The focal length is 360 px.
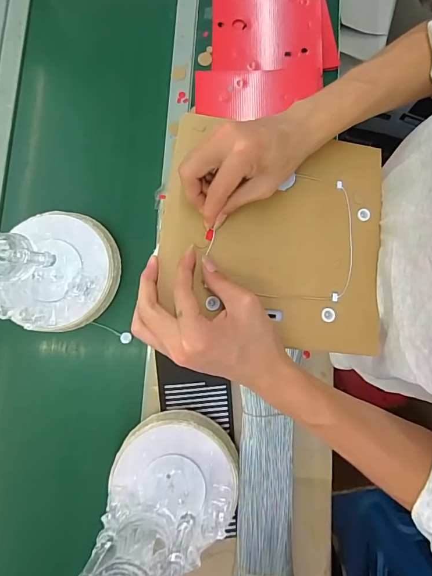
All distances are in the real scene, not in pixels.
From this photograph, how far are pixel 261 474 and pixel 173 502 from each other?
14.3 cm

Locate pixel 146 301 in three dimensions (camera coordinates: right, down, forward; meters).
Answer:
(-0.056, 0.007, 0.314)

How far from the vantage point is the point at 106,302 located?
2.285ft

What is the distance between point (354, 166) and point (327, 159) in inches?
1.29

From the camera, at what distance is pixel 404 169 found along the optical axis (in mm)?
308

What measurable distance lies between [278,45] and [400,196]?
531 millimetres

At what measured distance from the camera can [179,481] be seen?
2.106ft

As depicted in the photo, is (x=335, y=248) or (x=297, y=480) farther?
(x=297, y=480)

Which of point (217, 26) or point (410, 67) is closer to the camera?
point (410, 67)

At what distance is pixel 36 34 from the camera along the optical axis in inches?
29.51

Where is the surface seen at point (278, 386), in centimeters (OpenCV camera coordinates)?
(5.3, 7.7, 30.7)

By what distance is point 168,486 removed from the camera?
0.641m

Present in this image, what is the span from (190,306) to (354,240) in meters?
0.181

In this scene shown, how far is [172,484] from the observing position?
2.105 ft

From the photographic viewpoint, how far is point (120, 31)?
2.655 ft

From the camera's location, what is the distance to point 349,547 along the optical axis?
141.6cm

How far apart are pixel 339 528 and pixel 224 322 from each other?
4.813 feet

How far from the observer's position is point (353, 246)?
1.150 ft

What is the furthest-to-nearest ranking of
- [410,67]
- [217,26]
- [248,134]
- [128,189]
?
[128,189] > [217,26] > [410,67] > [248,134]

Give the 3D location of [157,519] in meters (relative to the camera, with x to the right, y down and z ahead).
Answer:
(-0.068, 0.279, 0.512)

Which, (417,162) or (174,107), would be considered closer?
(417,162)

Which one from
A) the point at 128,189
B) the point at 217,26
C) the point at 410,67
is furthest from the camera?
the point at 128,189

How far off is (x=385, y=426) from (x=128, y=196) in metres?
0.742
